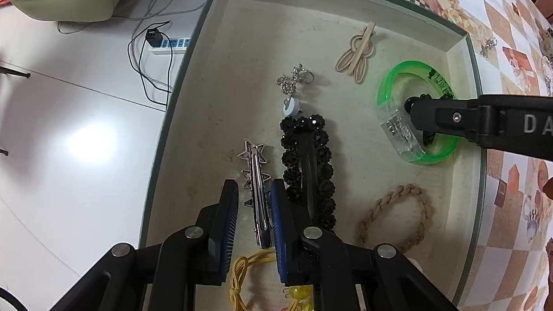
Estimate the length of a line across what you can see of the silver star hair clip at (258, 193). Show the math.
Physical size ≈ 6.4 cm
Edges: (249, 141), (269, 247)
Size in pixels = √((269 - 249)² + (247 - 141)²) = 108 px
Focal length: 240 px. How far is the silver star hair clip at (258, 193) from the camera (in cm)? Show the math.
Depth = focal length × physical size / size in pixels = 240 × 6.4 / 108 = 14.2 cm
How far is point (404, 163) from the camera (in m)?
0.141
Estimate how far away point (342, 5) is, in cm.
16.1
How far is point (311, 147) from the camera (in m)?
0.136
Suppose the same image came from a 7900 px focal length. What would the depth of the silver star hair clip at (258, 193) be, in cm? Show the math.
Depth = focal length × physical size / size in pixels = 7900 × 6.4 / 108 = 468.1 cm
